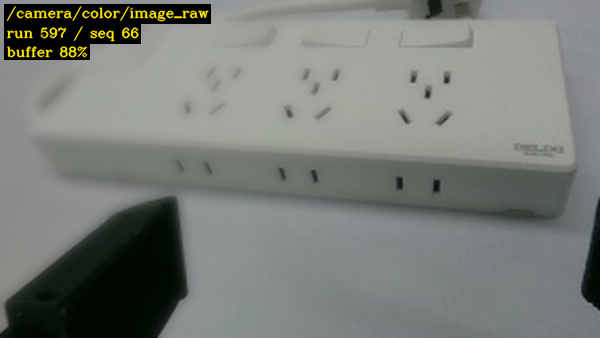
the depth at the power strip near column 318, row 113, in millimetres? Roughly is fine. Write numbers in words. one hundred seventy millimetres
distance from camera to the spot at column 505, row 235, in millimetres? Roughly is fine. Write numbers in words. one hundred forty-six millimetres
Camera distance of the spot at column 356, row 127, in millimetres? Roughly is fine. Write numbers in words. one hundred sixty millimetres
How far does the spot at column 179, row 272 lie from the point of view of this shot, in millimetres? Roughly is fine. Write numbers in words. ninety-four millimetres
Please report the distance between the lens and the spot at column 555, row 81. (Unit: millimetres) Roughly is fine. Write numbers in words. one hundred fifty-six millimetres
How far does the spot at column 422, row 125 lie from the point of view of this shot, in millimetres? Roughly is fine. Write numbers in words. one hundred fifty-five millimetres
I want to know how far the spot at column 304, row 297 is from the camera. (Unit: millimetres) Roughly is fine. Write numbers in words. one hundred forty-six millimetres
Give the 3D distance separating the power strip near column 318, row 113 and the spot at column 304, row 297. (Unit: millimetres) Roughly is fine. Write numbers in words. sixty-seven millimetres
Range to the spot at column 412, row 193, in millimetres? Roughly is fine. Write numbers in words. one hundred fifty-seven millimetres
